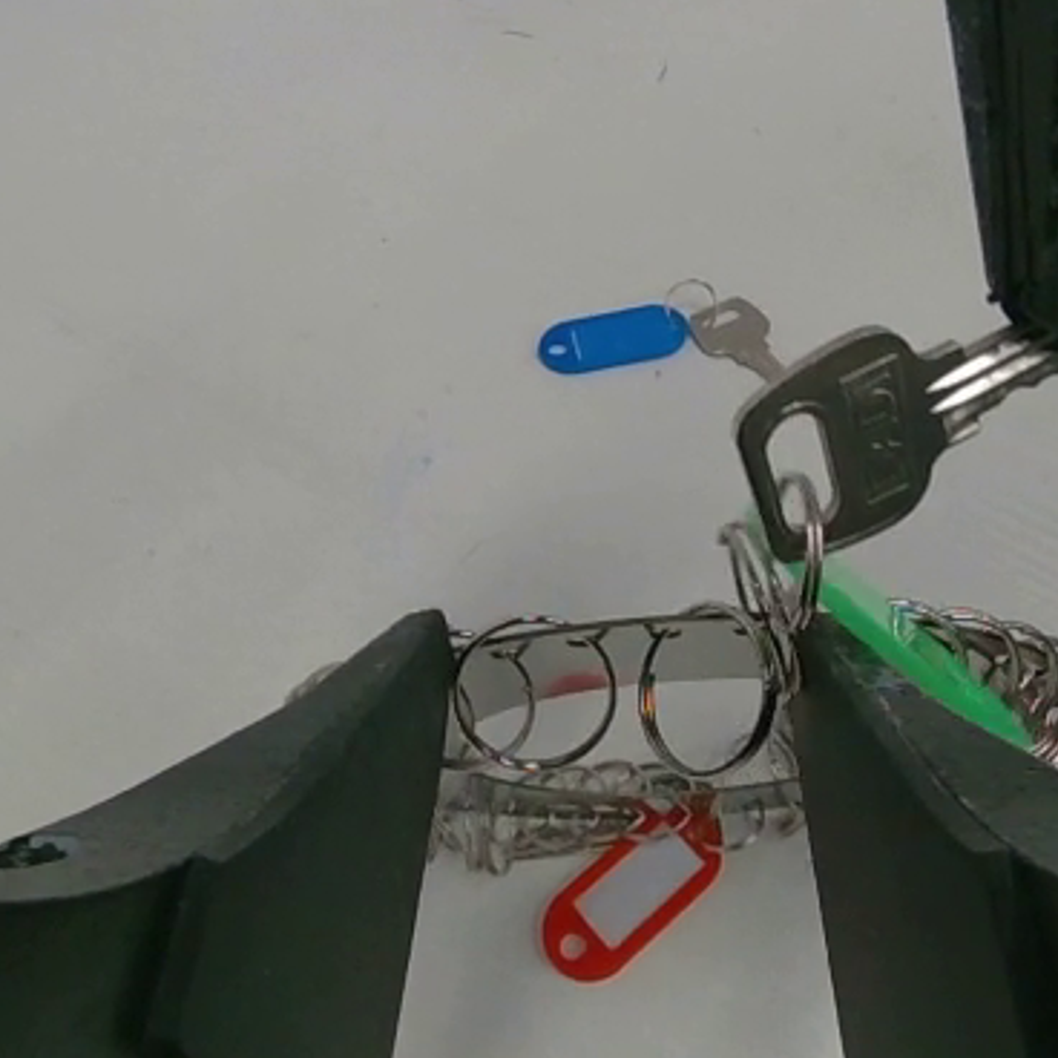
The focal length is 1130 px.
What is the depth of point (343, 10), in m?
0.487
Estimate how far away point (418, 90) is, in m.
0.450
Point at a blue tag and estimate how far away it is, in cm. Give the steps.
Location: (651, 332)
Opposite edges: (538, 353), (685, 326)
Size in pixels = sqrt((685 - 538)**2 + (353 - 326)**2) = 149 px
Physical size ~ 4.8 cm
Distance = focal length * physical size / size in pixels = 1130 * 4.8 / 149 = 36.4 cm
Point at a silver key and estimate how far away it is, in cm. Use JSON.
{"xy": [892, 406], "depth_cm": 11.1}
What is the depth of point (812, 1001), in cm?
24.9
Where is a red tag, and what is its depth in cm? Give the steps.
Location: (651, 878)
Opposite edges: (553, 965), (709, 820)
Size in pixels = sqrt((709 - 553)**2 + (965 - 820)**2) = 213 px
Physical size ~ 4.9 cm
Distance = focal length * physical size / size in pixels = 1130 * 4.9 / 213 = 26.0 cm
